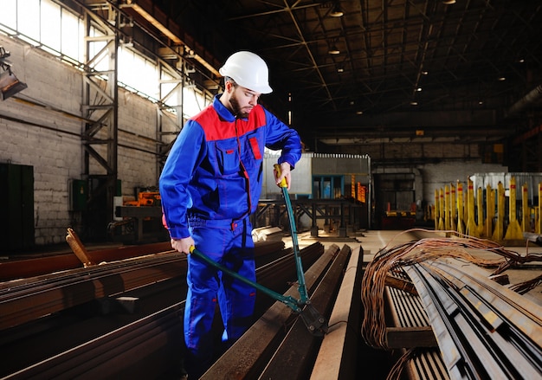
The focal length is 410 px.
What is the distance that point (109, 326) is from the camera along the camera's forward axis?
2.88 m

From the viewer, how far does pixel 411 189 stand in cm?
2220

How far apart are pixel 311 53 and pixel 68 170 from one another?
9353 mm

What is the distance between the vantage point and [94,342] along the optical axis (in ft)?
6.36

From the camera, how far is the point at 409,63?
18.1 metres

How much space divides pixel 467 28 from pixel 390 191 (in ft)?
30.3

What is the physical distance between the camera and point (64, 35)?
938 centimetres

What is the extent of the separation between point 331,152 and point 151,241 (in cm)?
1648

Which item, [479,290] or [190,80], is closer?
[479,290]

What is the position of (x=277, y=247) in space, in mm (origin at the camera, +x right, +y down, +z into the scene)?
(101, 906, 6438)

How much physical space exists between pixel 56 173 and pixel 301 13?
8.52 m

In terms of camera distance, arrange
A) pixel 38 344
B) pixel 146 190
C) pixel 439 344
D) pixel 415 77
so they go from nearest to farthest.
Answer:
pixel 439 344, pixel 38 344, pixel 146 190, pixel 415 77

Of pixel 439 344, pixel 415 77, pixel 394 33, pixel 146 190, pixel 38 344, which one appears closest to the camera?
pixel 439 344

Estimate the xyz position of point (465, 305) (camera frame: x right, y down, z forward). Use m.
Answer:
(0.93, 0.55, 1.97)

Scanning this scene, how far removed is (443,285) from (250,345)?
1353 millimetres

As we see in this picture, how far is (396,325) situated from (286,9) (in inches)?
428

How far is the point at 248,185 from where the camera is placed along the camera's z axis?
2.24 m

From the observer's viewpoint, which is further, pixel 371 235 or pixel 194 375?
pixel 371 235

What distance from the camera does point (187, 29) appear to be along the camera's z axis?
1110 centimetres

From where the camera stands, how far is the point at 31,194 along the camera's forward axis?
27.6 feet

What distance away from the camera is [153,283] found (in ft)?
12.3

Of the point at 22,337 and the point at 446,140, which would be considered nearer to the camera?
the point at 22,337

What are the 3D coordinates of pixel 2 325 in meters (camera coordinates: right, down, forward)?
(-1.47, 0.74, 2.25)
